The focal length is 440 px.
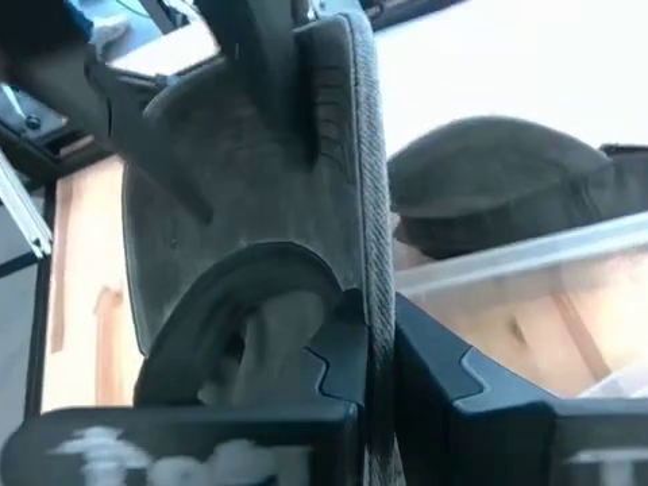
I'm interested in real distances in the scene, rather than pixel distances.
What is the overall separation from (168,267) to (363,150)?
0.142m

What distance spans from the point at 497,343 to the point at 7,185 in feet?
1.817

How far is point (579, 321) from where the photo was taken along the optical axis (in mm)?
325

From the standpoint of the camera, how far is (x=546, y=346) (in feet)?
1.068

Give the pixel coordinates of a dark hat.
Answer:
[504,176]

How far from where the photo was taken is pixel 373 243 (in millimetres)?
88

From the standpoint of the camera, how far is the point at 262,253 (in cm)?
18.9

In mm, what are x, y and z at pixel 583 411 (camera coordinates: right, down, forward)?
(21, 14, 34)

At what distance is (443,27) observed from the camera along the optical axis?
0.498 metres

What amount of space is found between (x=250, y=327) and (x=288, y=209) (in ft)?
0.192

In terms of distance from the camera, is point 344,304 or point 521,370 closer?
point 344,304

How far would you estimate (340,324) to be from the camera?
0.085 m

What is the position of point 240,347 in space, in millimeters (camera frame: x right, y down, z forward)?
(-37, 47, 200)

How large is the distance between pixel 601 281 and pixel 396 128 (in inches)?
9.50

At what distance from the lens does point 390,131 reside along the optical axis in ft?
1.510

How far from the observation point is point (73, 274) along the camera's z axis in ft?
1.705

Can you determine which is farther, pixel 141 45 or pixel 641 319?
pixel 141 45

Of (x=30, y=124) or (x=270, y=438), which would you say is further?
(x=30, y=124)

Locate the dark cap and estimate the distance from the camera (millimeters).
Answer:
(249, 203), 189 millimeters
